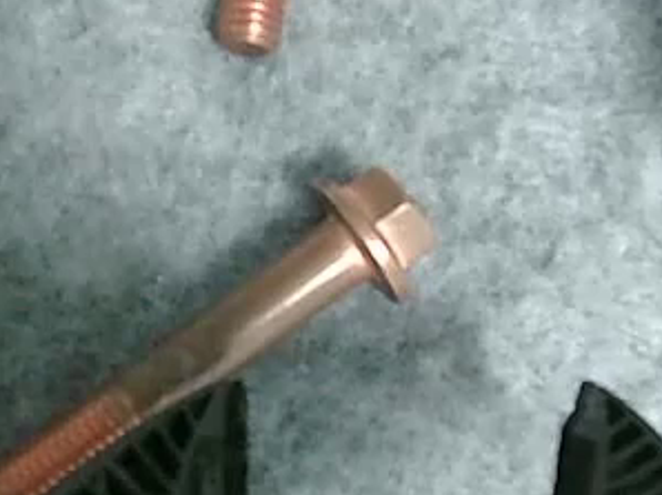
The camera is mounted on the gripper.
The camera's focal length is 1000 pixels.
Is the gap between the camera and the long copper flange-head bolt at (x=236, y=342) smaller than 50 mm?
No.
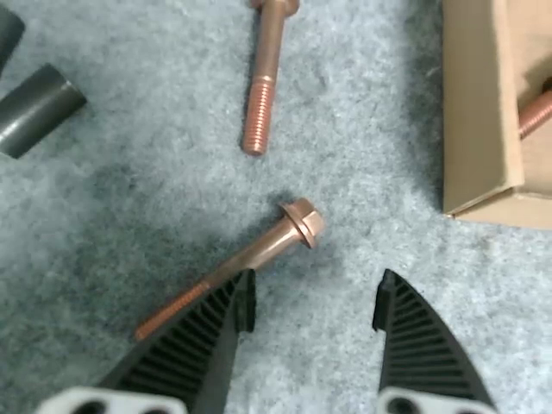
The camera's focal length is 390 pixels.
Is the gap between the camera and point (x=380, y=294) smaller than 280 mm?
Yes.
